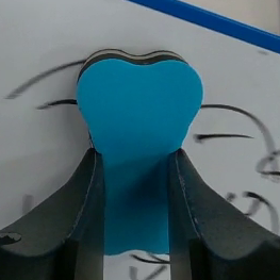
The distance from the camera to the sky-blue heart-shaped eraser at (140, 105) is 13 cm.
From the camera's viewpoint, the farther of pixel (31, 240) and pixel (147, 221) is pixel (147, 221).
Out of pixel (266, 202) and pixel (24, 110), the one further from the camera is pixel (266, 202).
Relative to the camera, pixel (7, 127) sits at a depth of 15 cm.
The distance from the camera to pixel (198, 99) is 13 cm.
